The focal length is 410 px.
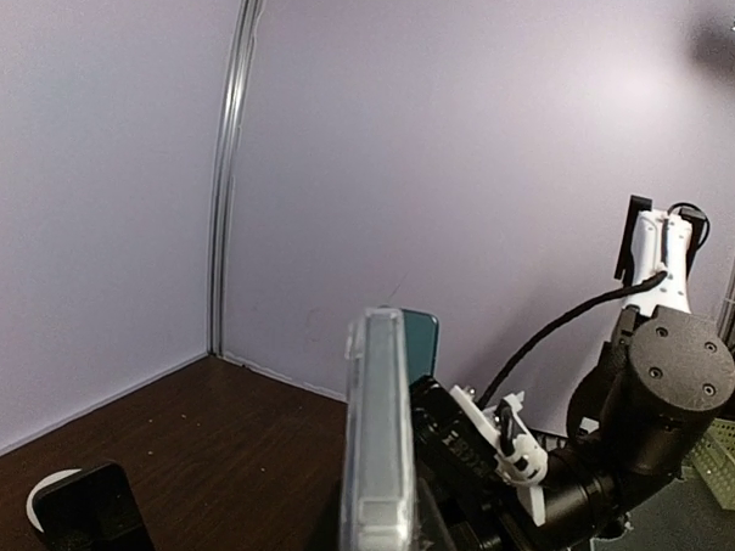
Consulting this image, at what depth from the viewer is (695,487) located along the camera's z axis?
49.9 centimetres

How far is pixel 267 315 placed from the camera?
0.870 meters

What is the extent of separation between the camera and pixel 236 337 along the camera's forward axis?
2.992 feet

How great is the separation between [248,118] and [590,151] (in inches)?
26.64

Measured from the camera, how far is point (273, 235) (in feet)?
2.739

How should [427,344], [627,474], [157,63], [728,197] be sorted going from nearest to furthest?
[627,474]
[427,344]
[728,197]
[157,63]

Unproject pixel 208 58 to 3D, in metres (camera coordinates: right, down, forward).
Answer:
(-0.331, -0.452, 0.732)

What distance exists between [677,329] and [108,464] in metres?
0.341

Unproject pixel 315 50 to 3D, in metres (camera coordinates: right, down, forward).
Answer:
(-0.105, -0.453, 0.739)

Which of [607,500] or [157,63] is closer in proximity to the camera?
[607,500]

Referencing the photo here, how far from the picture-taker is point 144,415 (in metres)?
0.598

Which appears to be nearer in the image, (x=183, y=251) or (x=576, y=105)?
(x=576, y=105)

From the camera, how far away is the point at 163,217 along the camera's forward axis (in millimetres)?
720

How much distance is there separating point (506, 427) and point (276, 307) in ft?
2.432

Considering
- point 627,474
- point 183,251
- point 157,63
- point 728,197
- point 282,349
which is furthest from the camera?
point 282,349

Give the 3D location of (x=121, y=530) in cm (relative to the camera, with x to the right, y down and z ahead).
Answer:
(-17.2, 17.5, 21.1)

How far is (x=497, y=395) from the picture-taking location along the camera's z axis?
710 millimetres

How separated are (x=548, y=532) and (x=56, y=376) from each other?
0.698m

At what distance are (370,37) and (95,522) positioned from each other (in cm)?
81.6

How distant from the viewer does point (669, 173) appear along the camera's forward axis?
543mm

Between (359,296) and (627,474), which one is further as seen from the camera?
(359,296)

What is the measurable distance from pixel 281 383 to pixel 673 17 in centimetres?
102.5

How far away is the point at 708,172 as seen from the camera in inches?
20.18
